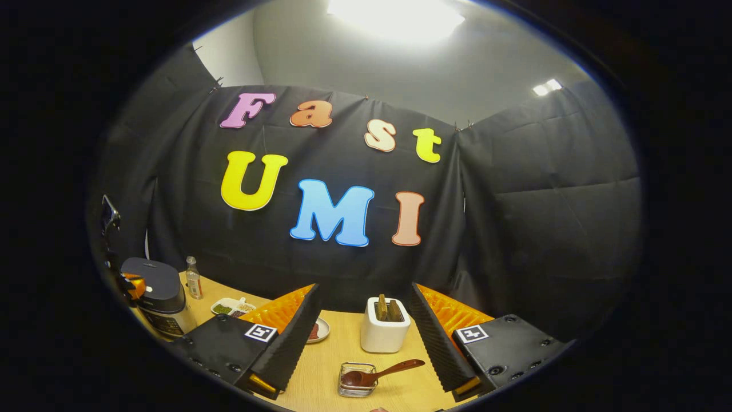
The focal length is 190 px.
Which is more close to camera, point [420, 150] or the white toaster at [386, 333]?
white toaster at [386, 333]

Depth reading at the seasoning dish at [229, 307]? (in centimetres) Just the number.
43.7

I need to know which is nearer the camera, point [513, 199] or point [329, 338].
point [329, 338]

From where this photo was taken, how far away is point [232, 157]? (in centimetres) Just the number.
75.2

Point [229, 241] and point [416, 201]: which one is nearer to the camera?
point [229, 241]

